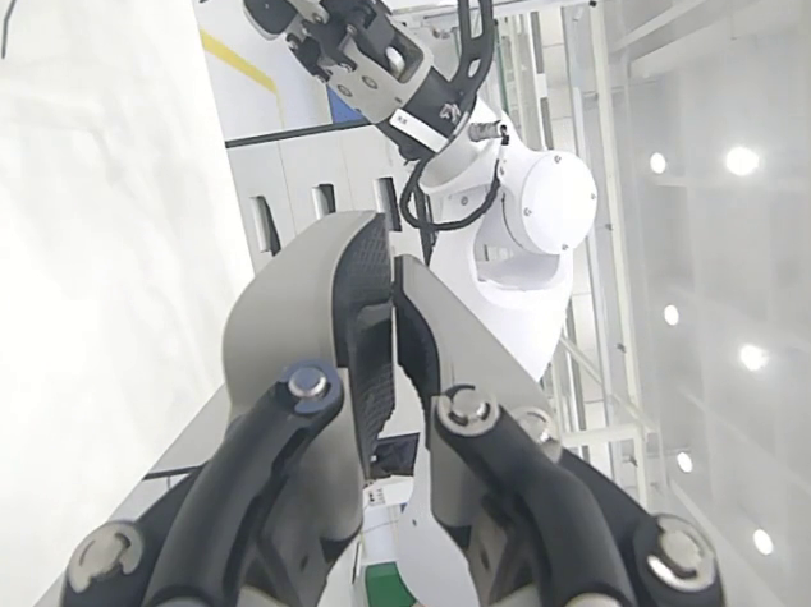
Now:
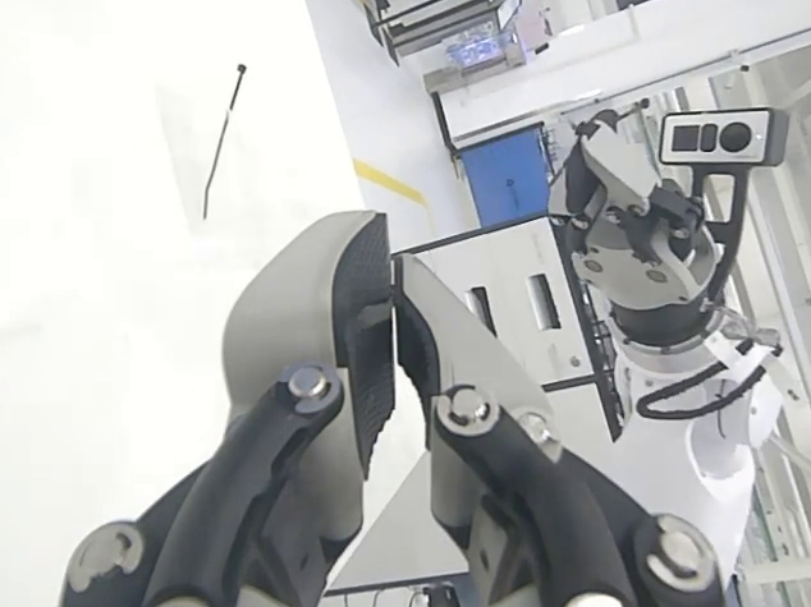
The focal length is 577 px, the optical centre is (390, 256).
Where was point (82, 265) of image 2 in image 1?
out of view
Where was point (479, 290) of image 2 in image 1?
[326, 187]
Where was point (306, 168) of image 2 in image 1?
[138, 20]
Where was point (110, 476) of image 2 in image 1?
out of view
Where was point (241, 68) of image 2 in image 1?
out of view
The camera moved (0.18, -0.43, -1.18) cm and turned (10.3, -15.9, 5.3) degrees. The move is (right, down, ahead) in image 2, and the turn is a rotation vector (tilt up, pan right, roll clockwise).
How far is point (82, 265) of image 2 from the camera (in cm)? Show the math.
In image 1: out of view, so can't triangulate
Depth ≈ 25.8 cm
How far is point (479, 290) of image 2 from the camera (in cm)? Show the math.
In image 1: (326, 187)
Lens distortion: small
Without the rotation = (326, 187) rotated by (-10.3, 15.9, -5.3) degrees = (486, 290)
Disparity in x = 486 - 479 = 7 px, too small to triangulate
Depth ≈ 123.7 cm
